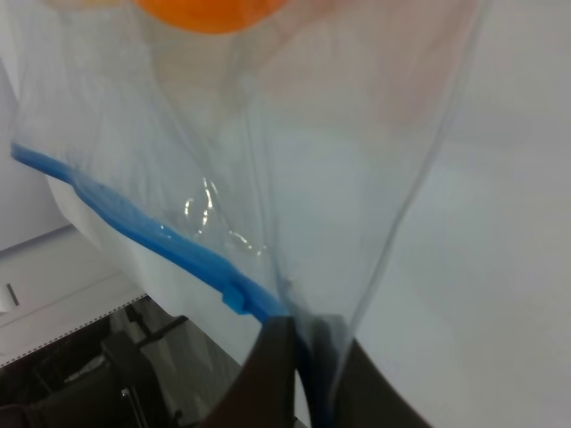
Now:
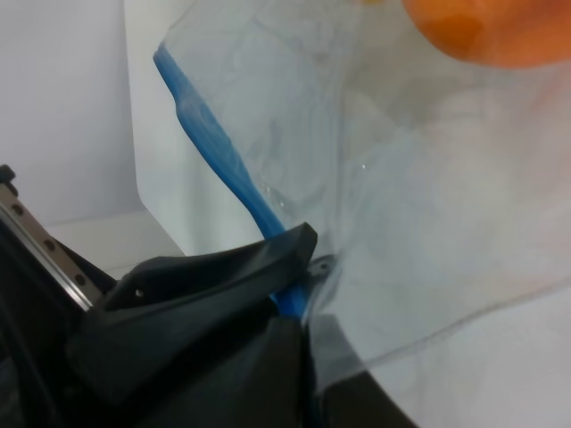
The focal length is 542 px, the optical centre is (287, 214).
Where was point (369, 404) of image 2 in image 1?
on the gripper
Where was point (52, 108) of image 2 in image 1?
out of view
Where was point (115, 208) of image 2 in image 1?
[45, 229]
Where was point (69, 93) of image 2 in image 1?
out of view
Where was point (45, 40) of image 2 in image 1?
out of view
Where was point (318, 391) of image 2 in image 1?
on the gripper
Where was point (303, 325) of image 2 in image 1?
on the gripper
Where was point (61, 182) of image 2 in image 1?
out of view
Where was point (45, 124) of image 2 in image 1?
out of view
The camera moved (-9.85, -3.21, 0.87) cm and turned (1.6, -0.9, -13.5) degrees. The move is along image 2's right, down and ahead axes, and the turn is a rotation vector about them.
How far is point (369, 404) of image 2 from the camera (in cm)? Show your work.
Same point in image 1: it moves with the camera, so can't triangulate
Depth ≈ 8.3 cm
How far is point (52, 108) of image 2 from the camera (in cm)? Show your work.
Same point in image 1: out of view, so can't triangulate
Depth ≈ 76.1 cm
